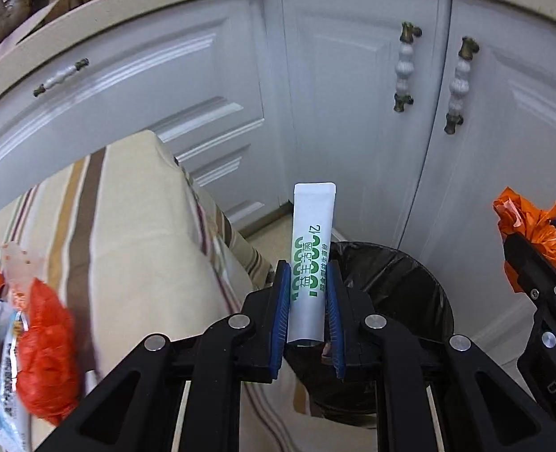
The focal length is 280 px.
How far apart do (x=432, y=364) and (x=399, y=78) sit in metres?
0.311

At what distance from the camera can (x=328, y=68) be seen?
404mm

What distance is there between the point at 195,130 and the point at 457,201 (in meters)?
0.524

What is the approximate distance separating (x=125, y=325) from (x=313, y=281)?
127 mm

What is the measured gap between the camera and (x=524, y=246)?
0.308 ft

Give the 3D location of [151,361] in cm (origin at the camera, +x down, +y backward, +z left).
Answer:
(3.8, -6.5, 3.6)

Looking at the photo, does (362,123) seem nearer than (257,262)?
Yes

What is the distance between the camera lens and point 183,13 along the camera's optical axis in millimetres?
370

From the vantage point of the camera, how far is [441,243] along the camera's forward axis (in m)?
0.392

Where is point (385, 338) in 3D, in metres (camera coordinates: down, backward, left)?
(0.033, -0.070, -0.030)

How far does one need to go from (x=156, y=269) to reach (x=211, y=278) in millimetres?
44

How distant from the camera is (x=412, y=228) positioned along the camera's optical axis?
17.30 inches

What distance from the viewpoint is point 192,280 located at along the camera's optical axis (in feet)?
0.598

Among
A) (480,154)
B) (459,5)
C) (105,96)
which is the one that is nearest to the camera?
(459,5)

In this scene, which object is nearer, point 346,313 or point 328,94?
point 346,313

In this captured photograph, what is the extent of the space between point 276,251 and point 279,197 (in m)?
0.171

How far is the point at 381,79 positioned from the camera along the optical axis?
1.062 feet

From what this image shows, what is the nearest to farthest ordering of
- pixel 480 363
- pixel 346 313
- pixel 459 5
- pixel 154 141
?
pixel 480 363 < pixel 346 313 < pixel 459 5 < pixel 154 141

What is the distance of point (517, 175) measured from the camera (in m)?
0.219

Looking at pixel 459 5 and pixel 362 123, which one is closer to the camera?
pixel 459 5

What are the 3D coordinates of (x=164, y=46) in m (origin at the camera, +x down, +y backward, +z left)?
(-0.324, -0.401, 0.223)

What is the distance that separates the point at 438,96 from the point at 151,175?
340mm

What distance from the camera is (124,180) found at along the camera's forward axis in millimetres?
259
